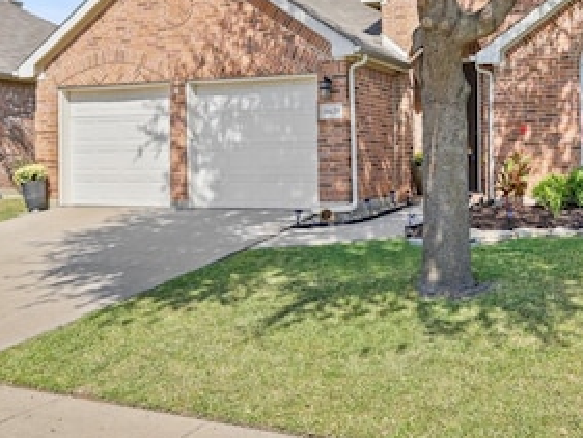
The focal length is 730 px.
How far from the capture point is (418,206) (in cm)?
1457

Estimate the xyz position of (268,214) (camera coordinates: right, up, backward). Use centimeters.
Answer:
(-38, 9, -1336)

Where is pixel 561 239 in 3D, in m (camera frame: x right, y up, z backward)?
(3.61, -0.28, -9.48)

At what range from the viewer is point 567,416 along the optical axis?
176 inches

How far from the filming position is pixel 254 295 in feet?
25.3

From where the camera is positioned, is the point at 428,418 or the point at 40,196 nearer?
the point at 428,418

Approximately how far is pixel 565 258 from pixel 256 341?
388 centimetres

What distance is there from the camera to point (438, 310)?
658cm

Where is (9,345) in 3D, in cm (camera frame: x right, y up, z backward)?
(-246, -110, -692)

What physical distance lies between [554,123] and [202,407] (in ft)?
33.3

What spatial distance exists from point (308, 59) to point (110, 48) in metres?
4.39

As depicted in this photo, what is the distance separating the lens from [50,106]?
52.1 ft

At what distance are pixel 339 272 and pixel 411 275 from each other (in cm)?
87

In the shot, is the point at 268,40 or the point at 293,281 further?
the point at 268,40

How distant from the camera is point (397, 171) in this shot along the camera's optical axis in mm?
14689

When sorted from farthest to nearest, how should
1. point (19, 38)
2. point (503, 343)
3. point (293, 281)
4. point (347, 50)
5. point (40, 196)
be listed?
1. point (19, 38)
2. point (40, 196)
3. point (347, 50)
4. point (293, 281)
5. point (503, 343)

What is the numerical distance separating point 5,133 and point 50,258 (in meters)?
10.3

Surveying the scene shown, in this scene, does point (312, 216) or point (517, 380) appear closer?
point (517, 380)

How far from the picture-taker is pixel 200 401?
529 cm

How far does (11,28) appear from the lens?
72.6 feet

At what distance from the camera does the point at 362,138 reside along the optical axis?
1326cm

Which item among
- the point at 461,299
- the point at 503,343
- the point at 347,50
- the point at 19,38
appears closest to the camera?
the point at 503,343

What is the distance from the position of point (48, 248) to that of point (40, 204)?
4.51m
